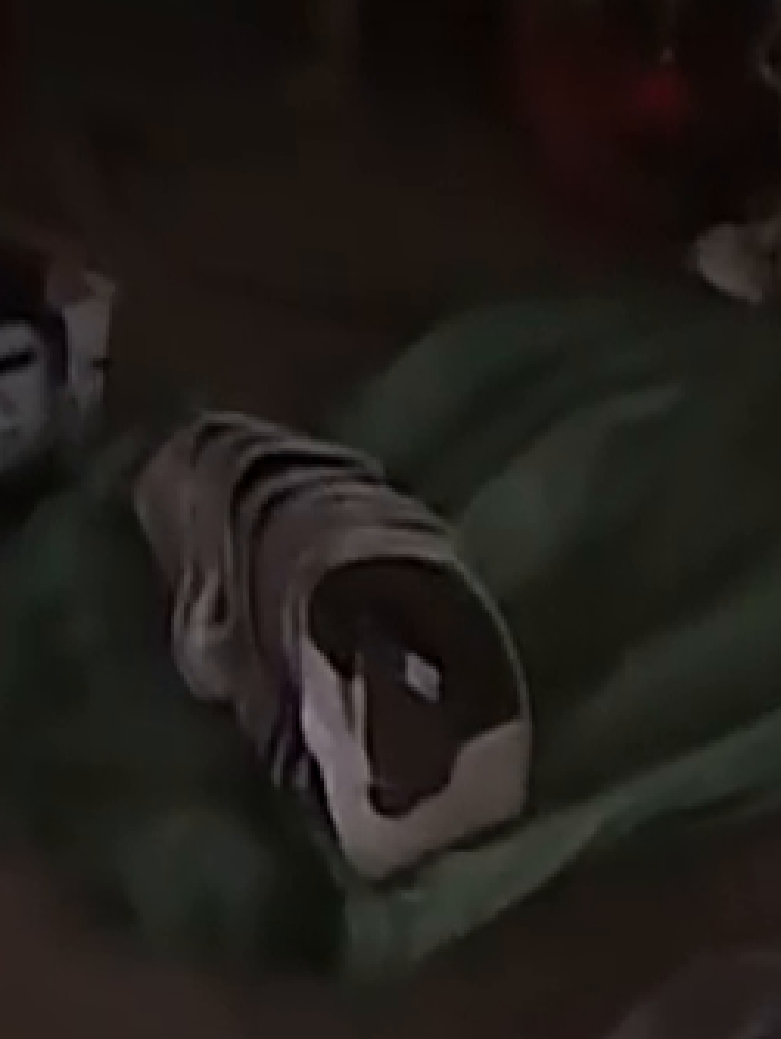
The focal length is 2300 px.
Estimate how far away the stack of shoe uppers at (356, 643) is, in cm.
121.3
